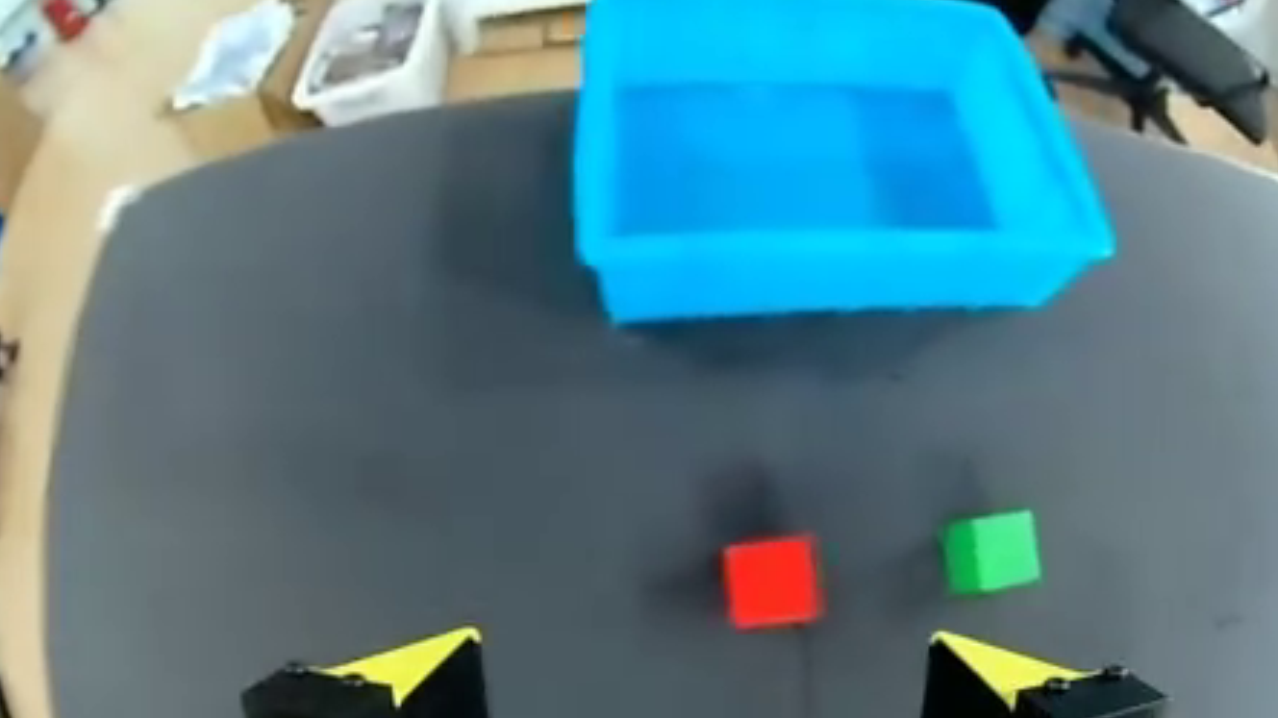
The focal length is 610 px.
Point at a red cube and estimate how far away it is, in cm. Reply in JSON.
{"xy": [771, 575], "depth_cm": 21.9}
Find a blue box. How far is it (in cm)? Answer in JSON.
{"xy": [832, 188], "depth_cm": 29.8}
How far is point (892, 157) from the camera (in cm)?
30.6
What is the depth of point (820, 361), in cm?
27.3
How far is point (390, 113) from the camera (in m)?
0.31
